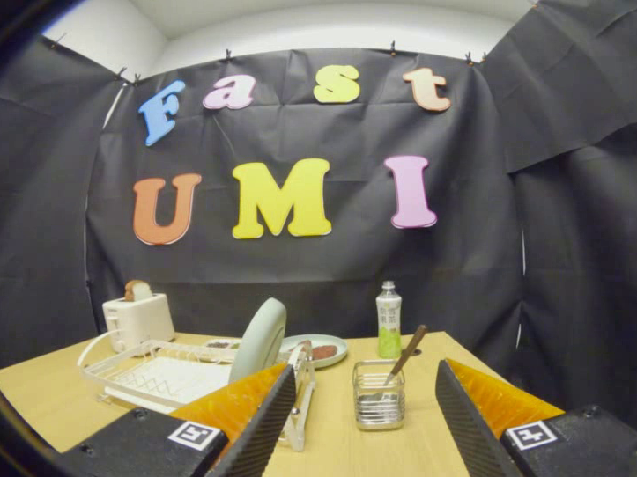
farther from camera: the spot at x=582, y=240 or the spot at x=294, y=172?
the spot at x=294, y=172
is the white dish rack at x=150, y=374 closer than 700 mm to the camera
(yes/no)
yes
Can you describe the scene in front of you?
I see a wooden table with a white rack holding a plate, a toaster with bread in it, a bottle and a small wire basket. Behind it hangs a dark cloth with big colorful letters on it. My two gripper fingers, with orange parts and black-and-white markers, reach in from the bottom.
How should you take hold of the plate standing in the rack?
I should pinch it gently by its rim and lift it straight up out of the rack.
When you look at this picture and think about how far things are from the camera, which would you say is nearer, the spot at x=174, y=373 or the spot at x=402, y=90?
the spot at x=174, y=373
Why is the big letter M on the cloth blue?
It isn't blue; the M is yellow.
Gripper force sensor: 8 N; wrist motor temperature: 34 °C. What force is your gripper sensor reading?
My gripper force sensor reads 8 N.
